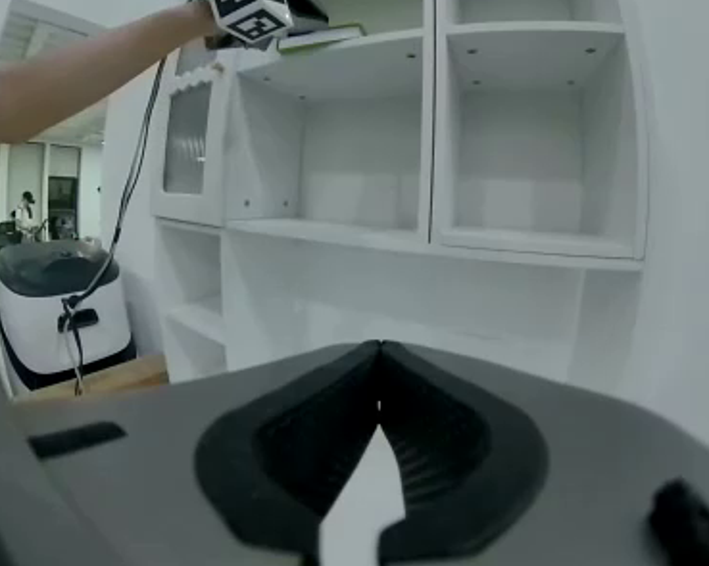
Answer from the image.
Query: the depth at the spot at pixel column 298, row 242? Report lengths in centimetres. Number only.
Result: 77
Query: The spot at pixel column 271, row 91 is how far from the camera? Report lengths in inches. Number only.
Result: 22
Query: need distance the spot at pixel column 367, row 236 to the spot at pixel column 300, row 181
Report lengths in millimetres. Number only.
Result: 379
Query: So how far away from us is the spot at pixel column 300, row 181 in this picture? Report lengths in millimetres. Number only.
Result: 723
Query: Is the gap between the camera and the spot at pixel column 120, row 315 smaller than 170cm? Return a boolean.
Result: true
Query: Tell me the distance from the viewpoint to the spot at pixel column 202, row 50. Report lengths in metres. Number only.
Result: 0.49
